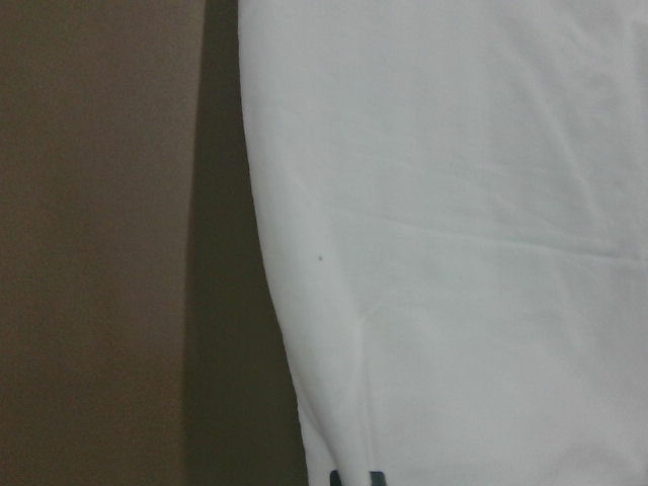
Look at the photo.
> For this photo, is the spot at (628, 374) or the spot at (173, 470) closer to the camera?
the spot at (173, 470)
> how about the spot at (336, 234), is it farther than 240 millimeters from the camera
no
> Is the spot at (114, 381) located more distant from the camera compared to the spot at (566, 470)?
no
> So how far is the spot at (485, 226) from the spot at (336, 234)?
83 millimeters
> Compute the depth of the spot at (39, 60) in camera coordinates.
142 millimeters
